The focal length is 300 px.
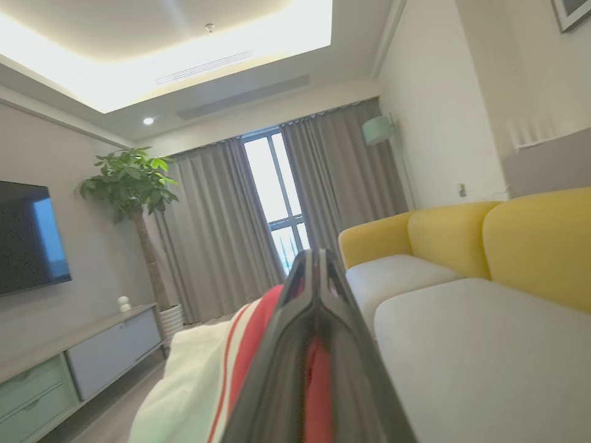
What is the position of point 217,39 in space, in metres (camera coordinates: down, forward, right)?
(-1.505, 2.551, -0.638)

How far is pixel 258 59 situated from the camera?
112.86 inches

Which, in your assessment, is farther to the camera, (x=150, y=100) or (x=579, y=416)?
(x=150, y=100)

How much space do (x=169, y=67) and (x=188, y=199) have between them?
4.963ft

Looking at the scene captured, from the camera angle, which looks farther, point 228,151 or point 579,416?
point 228,151

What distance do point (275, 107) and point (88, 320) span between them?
2.847 meters

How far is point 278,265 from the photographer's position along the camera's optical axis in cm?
366.8

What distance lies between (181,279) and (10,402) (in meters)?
2.365

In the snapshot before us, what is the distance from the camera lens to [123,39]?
7.536 feet

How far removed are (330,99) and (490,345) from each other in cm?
334.8

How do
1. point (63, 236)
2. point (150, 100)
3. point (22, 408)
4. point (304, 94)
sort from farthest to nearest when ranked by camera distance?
point (304, 94) > point (150, 100) > point (63, 236) > point (22, 408)

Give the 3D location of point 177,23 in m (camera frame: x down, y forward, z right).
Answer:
(-1.453, 2.268, -0.859)

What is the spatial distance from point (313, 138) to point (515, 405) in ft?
11.228

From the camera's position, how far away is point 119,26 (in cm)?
216.2

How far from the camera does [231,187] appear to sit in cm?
374.6

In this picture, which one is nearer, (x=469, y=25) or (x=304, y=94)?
(x=469, y=25)

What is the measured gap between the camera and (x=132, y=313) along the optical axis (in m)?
2.395

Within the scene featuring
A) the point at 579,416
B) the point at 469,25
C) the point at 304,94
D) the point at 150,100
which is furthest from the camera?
the point at 304,94

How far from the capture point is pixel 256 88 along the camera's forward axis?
336.2 centimetres

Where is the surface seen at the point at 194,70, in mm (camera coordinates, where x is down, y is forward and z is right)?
(-1378, 2831, -913)

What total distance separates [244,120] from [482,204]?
2.899 m

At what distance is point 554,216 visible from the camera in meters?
0.948

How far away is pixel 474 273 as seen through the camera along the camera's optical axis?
5.020 feet
